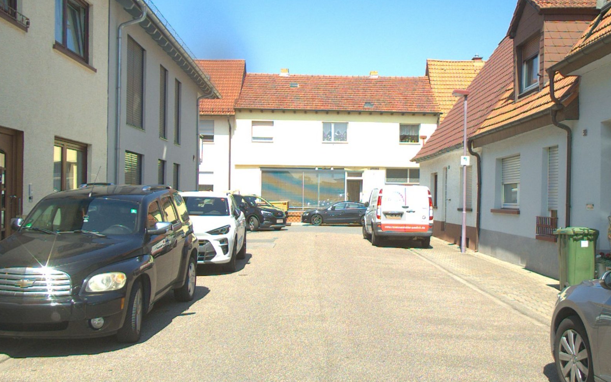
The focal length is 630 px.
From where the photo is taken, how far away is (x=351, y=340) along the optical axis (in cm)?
670

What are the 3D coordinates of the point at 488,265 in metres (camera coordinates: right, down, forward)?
(4.34, 1.67, 14.69)

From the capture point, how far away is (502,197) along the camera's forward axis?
1693 centimetres

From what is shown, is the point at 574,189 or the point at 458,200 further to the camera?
the point at 458,200

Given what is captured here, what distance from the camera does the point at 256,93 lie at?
40.2 meters

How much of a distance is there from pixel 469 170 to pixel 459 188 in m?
0.88

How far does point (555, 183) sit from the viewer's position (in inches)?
514

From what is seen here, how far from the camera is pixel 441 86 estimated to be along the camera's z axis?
4114cm

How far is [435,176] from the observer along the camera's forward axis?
85.8 ft

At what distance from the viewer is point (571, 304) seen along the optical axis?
16.2 ft

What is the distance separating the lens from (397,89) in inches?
1611

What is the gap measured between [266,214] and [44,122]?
18.1 meters

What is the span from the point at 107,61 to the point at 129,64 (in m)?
1.95

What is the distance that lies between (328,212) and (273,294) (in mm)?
25650

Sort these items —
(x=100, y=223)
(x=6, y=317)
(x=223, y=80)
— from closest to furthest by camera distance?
1. (x=6, y=317)
2. (x=100, y=223)
3. (x=223, y=80)

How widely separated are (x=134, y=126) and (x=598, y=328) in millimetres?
14649

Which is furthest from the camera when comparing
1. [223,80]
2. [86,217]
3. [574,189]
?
[223,80]

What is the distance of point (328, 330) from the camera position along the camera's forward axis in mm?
7200

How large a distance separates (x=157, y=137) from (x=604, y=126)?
13.3 m

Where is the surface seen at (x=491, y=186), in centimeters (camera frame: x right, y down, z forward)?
(522, -12, 1744)

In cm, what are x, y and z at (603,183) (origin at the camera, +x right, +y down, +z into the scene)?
(517, -12, 1068)

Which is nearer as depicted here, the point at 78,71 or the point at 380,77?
the point at 78,71

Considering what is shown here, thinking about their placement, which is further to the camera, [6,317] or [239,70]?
[239,70]
